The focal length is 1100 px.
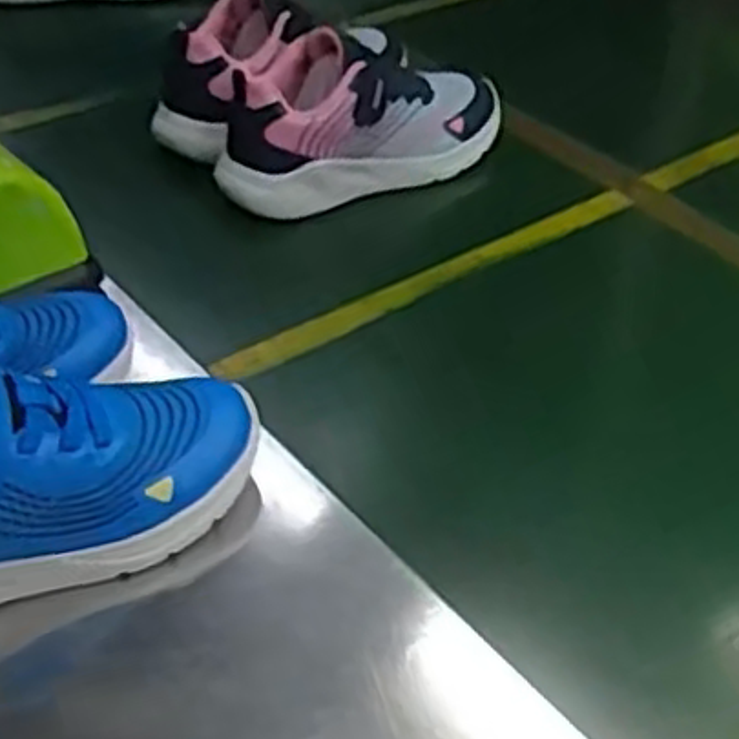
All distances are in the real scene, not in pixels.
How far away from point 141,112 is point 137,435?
1.424 feet

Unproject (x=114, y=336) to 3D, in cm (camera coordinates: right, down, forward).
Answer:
(-13.2, -1.5, 58.4)

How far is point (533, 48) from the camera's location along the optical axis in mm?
1110

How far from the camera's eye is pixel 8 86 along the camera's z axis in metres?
0.936

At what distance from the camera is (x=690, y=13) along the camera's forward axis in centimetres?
110.7

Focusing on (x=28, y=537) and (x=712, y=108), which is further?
(x=712, y=108)

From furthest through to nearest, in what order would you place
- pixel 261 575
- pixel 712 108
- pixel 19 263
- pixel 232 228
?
pixel 712 108, pixel 261 575, pixel 232 228, pixel 19 263

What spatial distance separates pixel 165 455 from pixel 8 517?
2.90 inches

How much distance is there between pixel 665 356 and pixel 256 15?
648mm

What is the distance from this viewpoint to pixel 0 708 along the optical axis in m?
0.949

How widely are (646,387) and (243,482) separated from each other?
809 millimetres

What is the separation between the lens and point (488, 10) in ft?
3.603

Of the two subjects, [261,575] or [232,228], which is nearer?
[232,228]

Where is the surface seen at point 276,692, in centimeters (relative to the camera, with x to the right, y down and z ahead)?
(-8.5, 29.4, 98.4)

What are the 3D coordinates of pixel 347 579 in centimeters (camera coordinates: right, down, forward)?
(-2.0, 19.3, 99.7)

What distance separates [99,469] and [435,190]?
426 millimetres

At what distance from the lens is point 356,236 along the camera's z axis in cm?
83.1

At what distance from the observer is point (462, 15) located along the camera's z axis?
3.593 feet

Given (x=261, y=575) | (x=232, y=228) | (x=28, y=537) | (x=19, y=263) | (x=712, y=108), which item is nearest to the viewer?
(x=28, y=537)

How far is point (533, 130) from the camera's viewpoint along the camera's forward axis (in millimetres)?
872

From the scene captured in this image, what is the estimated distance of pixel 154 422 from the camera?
0.516m

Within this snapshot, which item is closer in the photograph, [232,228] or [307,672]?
[232,228]

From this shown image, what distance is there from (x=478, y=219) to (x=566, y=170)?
8.2 cm
